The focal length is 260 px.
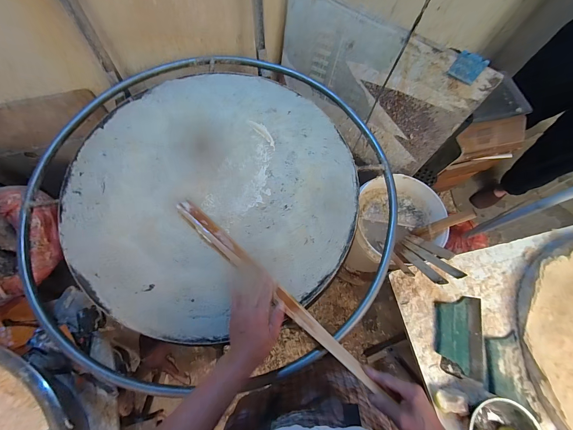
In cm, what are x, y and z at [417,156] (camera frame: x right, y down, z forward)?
(44.7, -20.0, 88.1)

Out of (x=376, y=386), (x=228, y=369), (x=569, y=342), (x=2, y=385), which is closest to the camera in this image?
(x=228, y=369)

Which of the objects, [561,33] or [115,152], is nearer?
[115,152]

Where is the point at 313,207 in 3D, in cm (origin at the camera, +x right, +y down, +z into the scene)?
(6.0, -1.7, 57.1)

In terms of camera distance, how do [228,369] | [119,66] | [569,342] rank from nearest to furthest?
[228,369], [569,342], [119,66]

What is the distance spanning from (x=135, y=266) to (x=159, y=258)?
0.048 metres

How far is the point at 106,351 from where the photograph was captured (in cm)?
64.6

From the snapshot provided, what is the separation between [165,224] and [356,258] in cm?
73.2

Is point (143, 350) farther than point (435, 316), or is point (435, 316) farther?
point (143, 350)

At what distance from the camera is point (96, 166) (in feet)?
1.903

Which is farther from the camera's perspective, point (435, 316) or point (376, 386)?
point (435, 316)

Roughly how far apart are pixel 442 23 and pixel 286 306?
127.2 cm

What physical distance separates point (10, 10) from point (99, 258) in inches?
27.49

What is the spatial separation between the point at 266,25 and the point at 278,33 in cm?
4.7

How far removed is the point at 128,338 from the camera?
70.0cm

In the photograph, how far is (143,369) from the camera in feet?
3.414

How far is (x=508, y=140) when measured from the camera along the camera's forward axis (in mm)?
1105

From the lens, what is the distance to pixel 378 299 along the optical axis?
51.95 inches

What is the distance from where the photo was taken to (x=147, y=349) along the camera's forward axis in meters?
1.052

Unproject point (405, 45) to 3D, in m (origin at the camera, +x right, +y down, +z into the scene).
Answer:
(0.306, -0.435, 0.662)

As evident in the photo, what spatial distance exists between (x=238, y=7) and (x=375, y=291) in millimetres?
847

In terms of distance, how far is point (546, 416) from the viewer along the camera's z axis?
615 millimetres

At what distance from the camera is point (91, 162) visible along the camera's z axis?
0.584m
